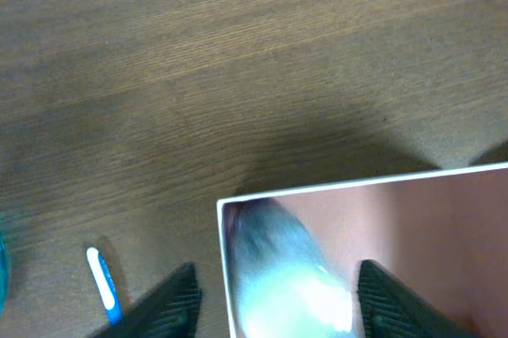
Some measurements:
Question: If we only count the gripper's forward direction, how far is the box seen at column 470, row 230 from the fingertips?
A: 13.2 cm
B: 53.1 cm
C: 26.5 cm
Answer: A: 13.2 cm

Question: how far is the box seen at column 470, row 230 off the gripper centerline, left or right?
A: left 15.6 cm
B: right 15.6 cm
Answer: B: right 15.6 cm

